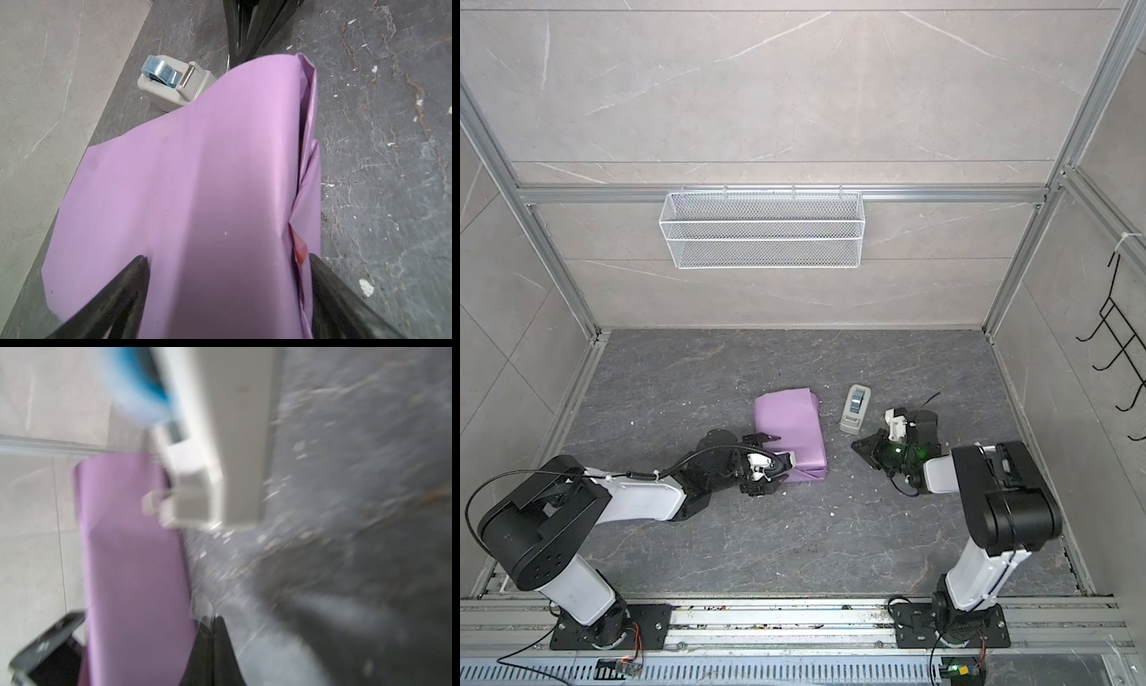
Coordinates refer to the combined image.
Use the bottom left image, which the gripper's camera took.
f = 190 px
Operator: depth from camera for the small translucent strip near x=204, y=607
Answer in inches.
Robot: 6.1 inches
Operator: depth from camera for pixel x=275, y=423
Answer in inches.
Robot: 3.3 inches
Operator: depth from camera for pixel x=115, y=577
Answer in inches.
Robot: 5.3 inches
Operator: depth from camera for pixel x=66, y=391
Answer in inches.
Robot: 17.9 inches
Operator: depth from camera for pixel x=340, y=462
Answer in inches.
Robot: 2.6 inches
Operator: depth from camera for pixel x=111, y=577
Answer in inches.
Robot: 5.3 inches
